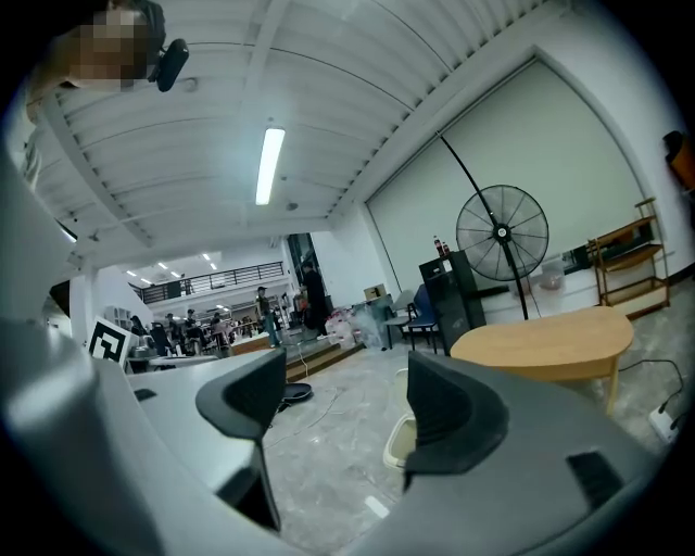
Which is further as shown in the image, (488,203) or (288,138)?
(288,138)

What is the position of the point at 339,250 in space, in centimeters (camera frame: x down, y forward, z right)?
(-55.6, 382.1, -11.1)

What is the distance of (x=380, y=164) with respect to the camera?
88.44 inches

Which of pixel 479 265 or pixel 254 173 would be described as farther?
pixel 254 173

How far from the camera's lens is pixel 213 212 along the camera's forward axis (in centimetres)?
215.6

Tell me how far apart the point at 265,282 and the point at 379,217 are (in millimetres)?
3584

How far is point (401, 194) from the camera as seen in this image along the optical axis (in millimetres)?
2398

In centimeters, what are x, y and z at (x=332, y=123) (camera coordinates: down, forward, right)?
(-179.9, 154.5, -13.3)

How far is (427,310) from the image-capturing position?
1.956m

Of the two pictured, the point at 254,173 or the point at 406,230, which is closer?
the point at 254,173

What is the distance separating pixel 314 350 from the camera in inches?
110.19

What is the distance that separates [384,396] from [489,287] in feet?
5.658

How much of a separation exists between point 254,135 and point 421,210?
7.713ft

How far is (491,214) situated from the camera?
3.445 feet

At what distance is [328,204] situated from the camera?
3.326 metres

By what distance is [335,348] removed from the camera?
283.3cm

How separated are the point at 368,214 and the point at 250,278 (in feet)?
12.096

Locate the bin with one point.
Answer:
(396, 440)
